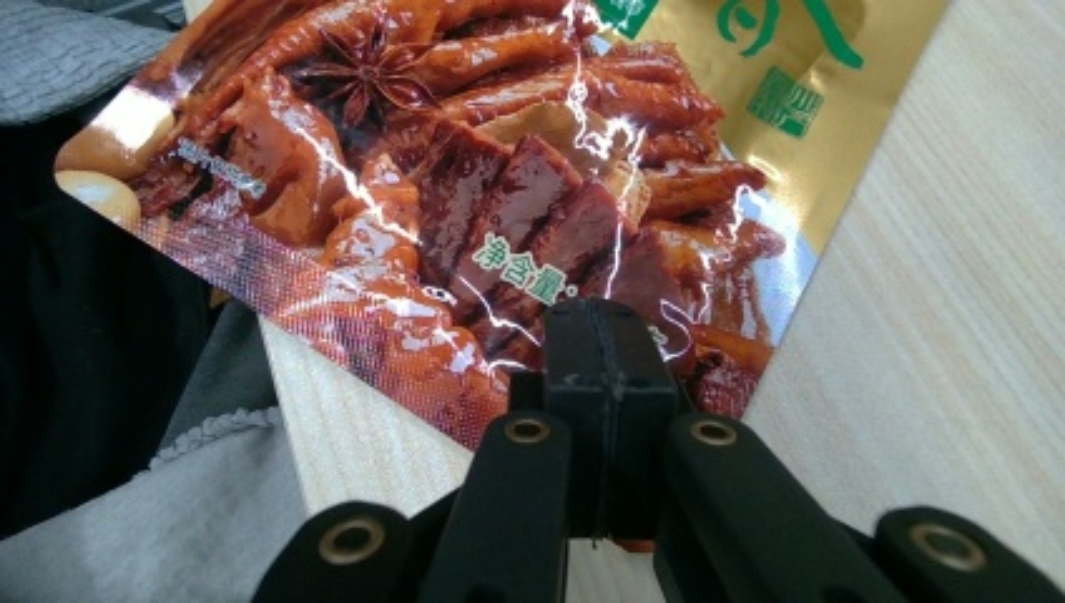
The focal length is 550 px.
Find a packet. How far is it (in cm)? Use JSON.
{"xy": [420, 167], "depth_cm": 11.8}
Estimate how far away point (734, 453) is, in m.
0.07
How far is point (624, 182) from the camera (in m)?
0.12
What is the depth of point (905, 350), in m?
0.11
